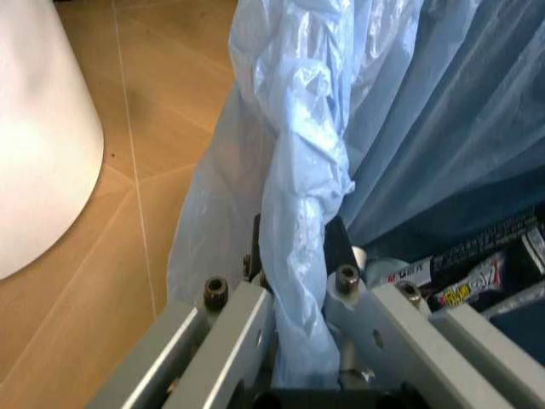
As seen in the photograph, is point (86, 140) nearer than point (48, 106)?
No

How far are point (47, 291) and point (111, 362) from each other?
0.132 m

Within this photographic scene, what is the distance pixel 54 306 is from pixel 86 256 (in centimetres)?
6.4

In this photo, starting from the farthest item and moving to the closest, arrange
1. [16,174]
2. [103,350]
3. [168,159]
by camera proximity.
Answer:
[168,159], [103,350], [16,174]

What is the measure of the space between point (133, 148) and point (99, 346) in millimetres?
265

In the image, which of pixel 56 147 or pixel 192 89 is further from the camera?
pixel 192 89

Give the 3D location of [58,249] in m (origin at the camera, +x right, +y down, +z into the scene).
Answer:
(-0.334, 0.051, 0.431)

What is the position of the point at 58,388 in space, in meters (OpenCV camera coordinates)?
(-0.282, 0.182, 0.363)

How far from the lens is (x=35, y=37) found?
0.314 m

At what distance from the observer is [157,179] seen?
0.501 metres

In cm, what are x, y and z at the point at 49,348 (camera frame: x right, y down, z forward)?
(-30.7, 14.8, 38.0)

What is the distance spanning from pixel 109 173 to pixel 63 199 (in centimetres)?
9.5

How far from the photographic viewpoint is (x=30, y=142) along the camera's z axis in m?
0.328

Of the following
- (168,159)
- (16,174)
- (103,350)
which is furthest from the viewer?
(168,159)

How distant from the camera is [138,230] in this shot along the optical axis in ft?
1.509

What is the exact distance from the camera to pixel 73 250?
43.4cm

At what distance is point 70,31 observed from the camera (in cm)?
61.7

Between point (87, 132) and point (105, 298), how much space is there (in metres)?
0.199

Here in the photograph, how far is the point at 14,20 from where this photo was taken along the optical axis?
28.3 cm

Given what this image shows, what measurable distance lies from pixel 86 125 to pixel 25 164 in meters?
0.118

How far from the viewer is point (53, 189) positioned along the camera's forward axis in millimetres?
383

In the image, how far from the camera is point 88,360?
0.380 meters
